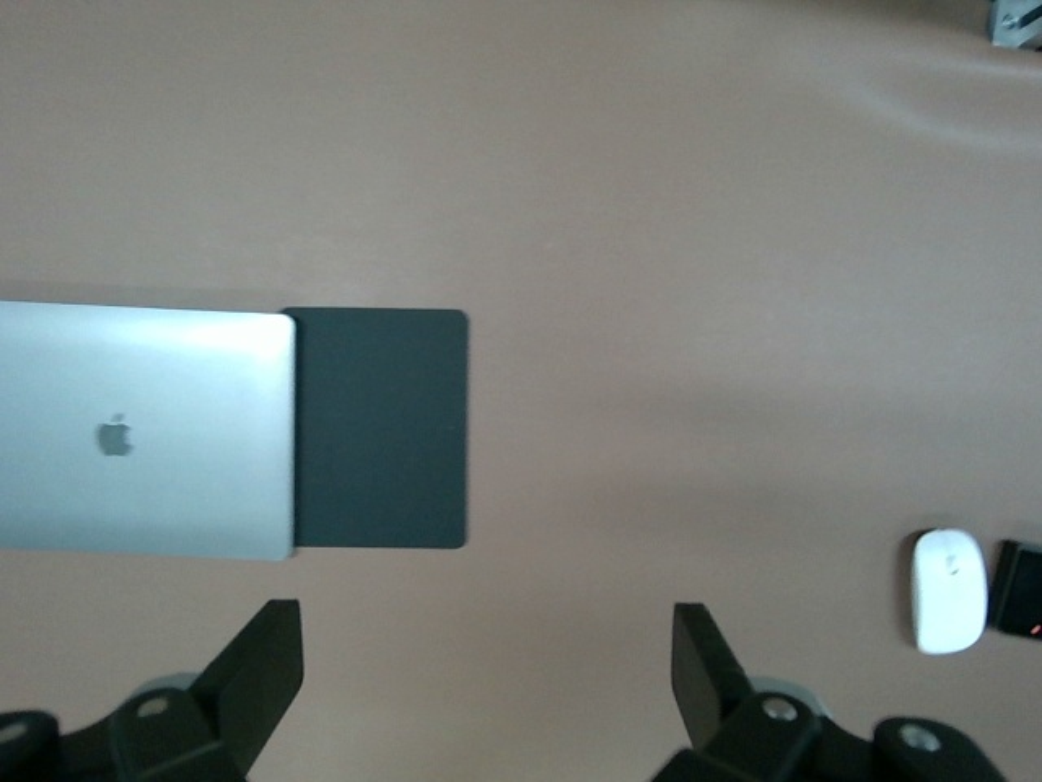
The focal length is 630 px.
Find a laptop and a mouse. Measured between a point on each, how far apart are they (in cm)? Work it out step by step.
Laptop: pixel (147, 419), depth ≈ 53.2 cm
Mouse: pixel (950, 574), depth ≈ 54.3 cm
Gap in the image plane ≈ 70.3 cm
Depth gap = 54.3 - 53.2 = 1.1 cm
Total distance = sqrt(gap in the image plane^2 + depth gap^2) = sqrt(70.3^2 + 1.1^2) = 70.3 cm
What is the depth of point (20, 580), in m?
0.547
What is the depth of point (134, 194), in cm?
52.2
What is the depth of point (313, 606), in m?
0.555
